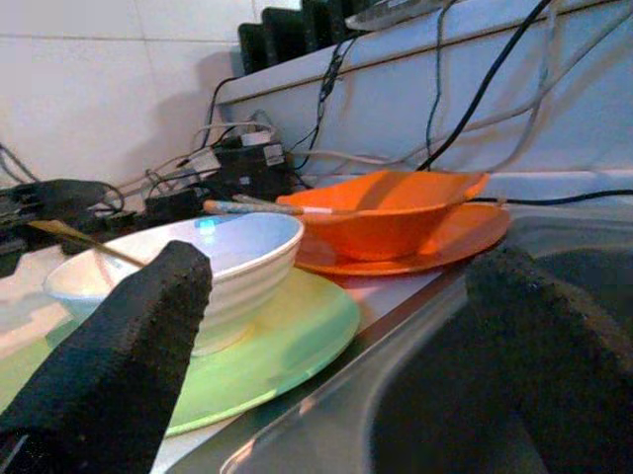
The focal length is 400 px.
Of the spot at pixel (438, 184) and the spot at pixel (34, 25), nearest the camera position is the spot at pixel (438, 184).
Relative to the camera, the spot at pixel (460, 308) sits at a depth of 0.288 m.
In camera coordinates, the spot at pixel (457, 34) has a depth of 0.454 m.
